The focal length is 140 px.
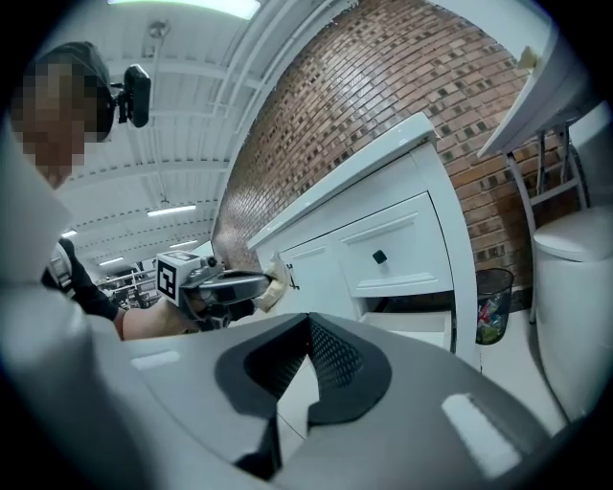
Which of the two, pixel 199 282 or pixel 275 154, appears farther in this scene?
pixel 275 154

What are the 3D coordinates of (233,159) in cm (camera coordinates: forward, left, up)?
(217.8, 131.8, 147.5)

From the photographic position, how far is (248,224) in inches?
84.87

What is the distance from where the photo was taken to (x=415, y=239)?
0.276 metres

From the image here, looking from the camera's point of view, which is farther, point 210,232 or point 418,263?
point 210,232

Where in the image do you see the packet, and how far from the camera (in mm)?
(276,278), 199 mm

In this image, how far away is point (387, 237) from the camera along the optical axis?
1.057ft

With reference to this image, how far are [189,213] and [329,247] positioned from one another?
4.629 metres

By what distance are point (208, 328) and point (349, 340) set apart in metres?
0.254

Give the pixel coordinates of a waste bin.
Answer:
(492, 304)

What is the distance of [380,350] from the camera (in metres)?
0.052

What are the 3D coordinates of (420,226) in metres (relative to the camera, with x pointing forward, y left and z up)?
(0.261, -0.240, 0.035)

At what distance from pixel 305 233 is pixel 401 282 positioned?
1.177 feet

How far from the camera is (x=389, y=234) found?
0.317m

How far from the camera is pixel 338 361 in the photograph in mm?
62

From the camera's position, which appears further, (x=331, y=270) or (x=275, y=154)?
(x=275, y=154)

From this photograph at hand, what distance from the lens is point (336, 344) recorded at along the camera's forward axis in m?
0.067

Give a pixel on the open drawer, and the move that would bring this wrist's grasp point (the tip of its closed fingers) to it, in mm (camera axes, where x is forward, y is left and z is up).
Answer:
[412, 325], offset (224, -309, -188)

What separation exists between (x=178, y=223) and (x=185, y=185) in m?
1.765

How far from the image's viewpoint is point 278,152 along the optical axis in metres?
1.277
